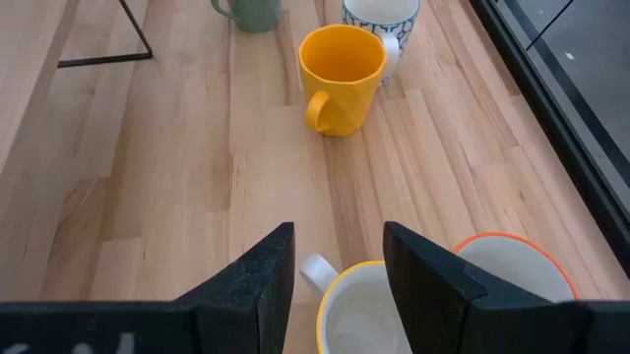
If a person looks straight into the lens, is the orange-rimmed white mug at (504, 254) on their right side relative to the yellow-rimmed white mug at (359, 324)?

No.

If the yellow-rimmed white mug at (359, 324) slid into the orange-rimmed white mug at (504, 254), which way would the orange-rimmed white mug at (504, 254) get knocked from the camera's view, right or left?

Right.

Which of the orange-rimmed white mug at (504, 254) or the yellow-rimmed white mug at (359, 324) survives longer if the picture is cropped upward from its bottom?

The orange-rimmed white mug.

